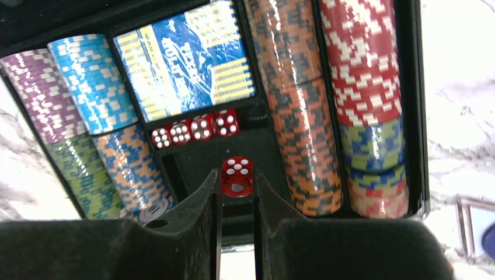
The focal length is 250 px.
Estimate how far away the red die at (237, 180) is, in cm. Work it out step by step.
Real size ≈ 2.2 cm
Opposite edges: (237, 157), (237, 197)
Size in the image = 197 − 157 = 40 px
Depth = focal length × real size / size in the image = 250 × 2.2 / 40 = 13.8 cm
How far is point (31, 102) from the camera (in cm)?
18.7
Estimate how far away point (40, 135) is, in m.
0.197
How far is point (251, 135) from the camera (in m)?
0.197
